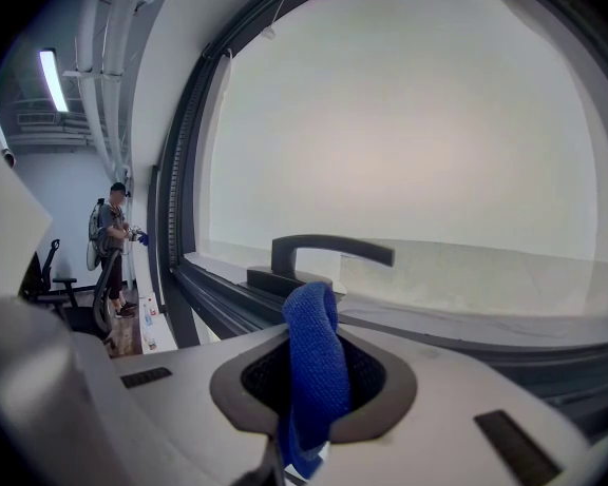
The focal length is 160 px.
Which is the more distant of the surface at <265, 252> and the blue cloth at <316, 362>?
The surface at <265, 252>
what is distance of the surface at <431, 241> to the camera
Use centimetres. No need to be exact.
11 cm
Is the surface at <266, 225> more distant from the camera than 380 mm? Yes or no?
No
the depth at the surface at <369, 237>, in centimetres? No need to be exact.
14 cm
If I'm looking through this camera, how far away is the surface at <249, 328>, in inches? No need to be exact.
5 in
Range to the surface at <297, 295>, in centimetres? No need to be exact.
9 cm
